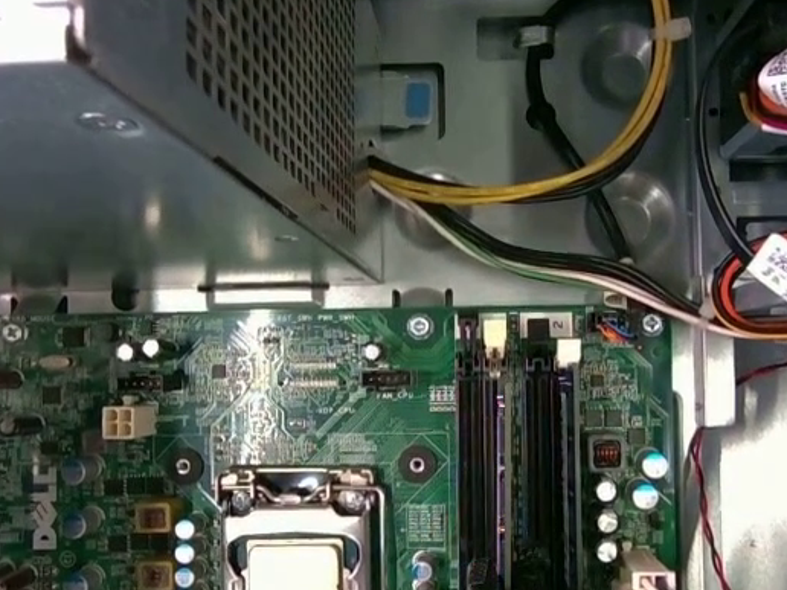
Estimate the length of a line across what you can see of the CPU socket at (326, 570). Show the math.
True size: about 5.0 cm
Edge pixels: (223, 574), (386, 568)
Size in pixels = sqrt((386 - 223)^2 + (574 - 568)^2) = 163 px
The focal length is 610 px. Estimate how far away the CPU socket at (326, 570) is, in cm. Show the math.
Distance = focal length * true size / size in pixels = 610 * 5.0 / 163 = 18.7 cm
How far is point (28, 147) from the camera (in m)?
0.070
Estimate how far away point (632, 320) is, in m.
0.187
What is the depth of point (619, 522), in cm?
18.0
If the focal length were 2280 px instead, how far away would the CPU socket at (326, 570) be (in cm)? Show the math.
Distance = focal length * true size / size in pixels = 2280 * 5.0 / 163 = 69.9 cm
